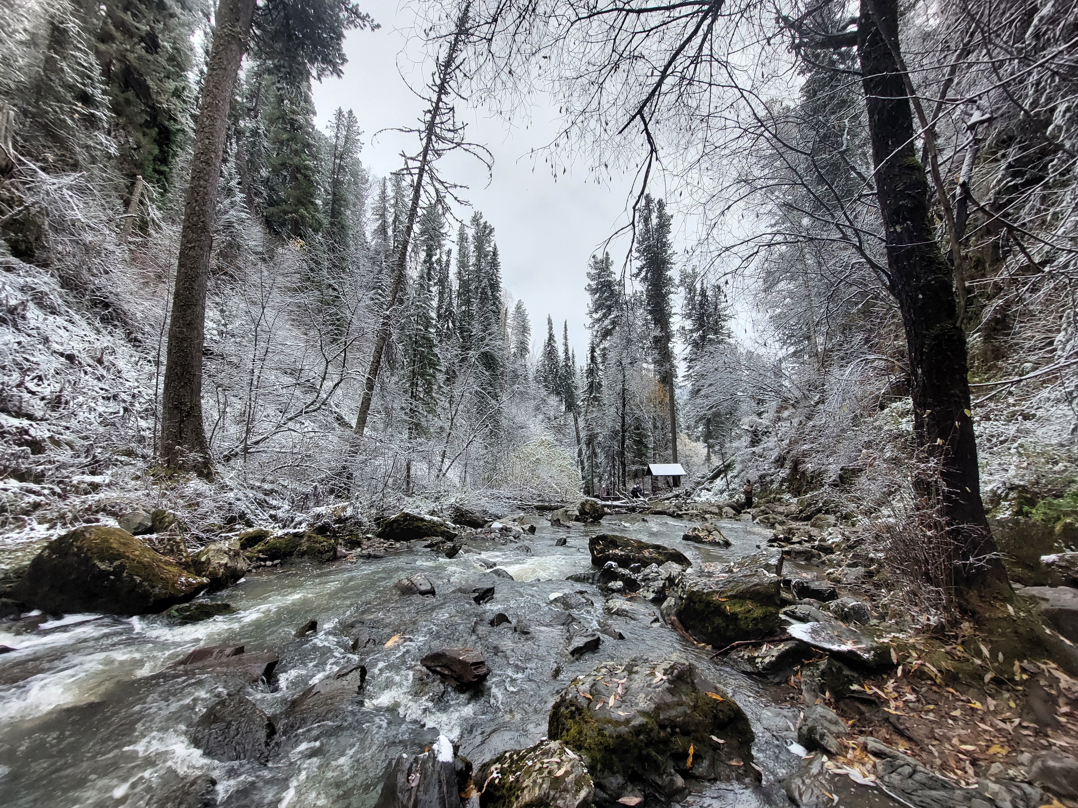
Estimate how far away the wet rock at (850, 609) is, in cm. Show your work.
Edges: (829, 607), (870, 612)
Physical span ≈ 37.0 cm
Span in pixels = √((870 - 829)² + (612 - 607)²) = 41 px
Focal length ≈ 400 px
Distance from the camera = focal length · physical span / span in pixels = 400 · 37.0 / 41 = 361.0 cm
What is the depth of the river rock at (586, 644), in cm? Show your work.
Edges: (567, 649), (600, 637)
Physical span ≈ 35.8 cm
Span in pixels = √((600 - 567)² + (649 - 637)²) = 35 px
Distance from the camera = focal length · physical span / span in pixels = 400 · 35.8 / 35 = 409.1 cm
